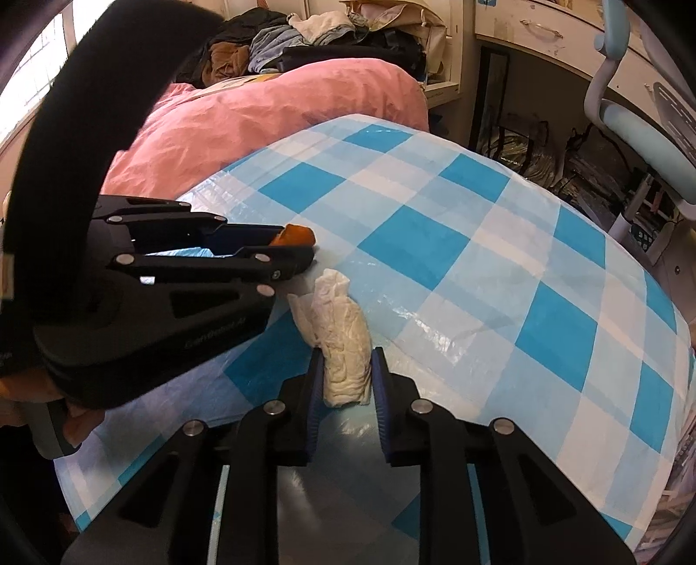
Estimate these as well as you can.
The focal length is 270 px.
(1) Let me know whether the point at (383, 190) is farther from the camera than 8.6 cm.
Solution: yes
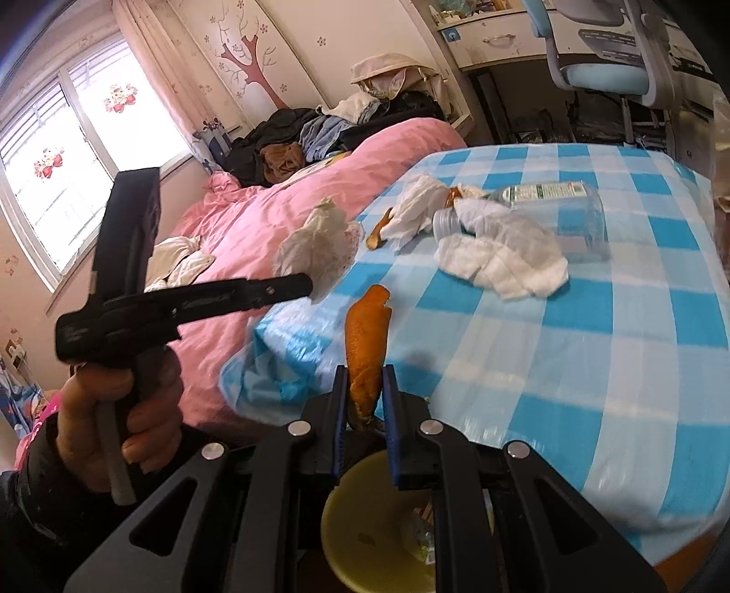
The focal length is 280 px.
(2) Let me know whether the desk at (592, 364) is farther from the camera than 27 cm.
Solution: no
